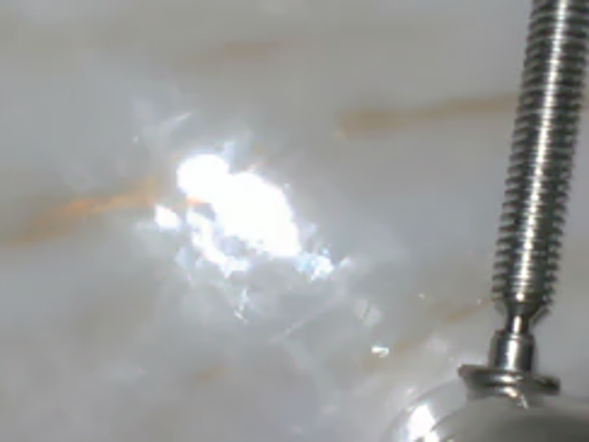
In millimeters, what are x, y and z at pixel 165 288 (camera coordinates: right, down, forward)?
(-33, 18, 285)

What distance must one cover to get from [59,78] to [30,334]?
6.7cm

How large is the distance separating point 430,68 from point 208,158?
0.062 m

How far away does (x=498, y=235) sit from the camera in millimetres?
276

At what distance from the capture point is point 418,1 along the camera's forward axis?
0.940 feet

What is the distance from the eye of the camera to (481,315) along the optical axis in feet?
0.916

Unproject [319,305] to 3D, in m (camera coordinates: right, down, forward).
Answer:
(0.007, 0.022, 0.282)

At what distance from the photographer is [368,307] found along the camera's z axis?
11.06 inches

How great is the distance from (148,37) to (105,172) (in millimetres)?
37

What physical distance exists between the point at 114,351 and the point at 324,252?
0.197ft

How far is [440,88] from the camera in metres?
0.284

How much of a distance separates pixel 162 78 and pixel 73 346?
0.073 meters

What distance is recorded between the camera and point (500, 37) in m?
0.284

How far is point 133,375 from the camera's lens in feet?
0.929

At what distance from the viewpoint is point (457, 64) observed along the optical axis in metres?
0.285

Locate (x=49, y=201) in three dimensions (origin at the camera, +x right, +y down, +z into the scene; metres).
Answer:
(-0.063, -0.005, 0.288)

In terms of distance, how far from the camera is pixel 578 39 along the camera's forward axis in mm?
270

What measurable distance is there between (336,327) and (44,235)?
0.079 meters
